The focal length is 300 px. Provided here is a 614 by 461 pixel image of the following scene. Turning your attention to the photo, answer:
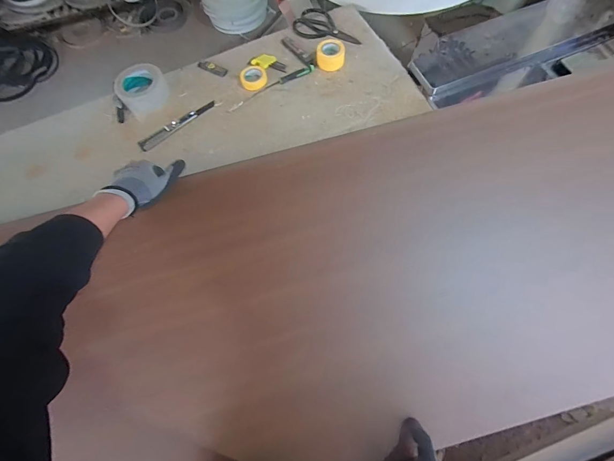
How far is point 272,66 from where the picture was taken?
751mm

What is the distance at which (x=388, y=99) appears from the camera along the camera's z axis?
69.3 cm

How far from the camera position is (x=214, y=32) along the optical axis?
6.347ft

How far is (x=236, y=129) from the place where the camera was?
67.9 cm

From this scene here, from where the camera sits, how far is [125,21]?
2.13m

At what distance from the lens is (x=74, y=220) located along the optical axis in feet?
1.30

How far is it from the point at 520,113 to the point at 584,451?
3.823 ft

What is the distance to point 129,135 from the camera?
0.71 metres

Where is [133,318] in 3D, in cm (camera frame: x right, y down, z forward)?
(-30.2, 15.4, 52.4)

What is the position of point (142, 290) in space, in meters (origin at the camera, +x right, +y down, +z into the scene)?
(-0.294, 0.107, 0.537)

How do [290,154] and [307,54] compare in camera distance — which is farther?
[307,54]

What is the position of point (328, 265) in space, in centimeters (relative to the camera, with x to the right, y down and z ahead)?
(4.4, 7.1, 61.0)

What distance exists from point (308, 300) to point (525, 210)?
47.7 centimetres

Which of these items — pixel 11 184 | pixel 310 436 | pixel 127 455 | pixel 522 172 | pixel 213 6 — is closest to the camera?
pixel 127 455

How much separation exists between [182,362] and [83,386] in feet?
0.49

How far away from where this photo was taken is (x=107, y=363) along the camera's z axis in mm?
494

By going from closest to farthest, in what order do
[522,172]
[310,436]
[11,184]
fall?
[310,436] < [522,172] < [11,184]

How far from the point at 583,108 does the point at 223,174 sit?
28.75 inches

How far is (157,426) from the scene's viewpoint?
19.06 inches

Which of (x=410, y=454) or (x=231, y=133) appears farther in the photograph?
(x=231, y=133)

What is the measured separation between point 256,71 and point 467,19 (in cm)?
98.3

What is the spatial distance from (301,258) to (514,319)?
0.43 meters

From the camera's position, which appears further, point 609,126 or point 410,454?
point 609,126
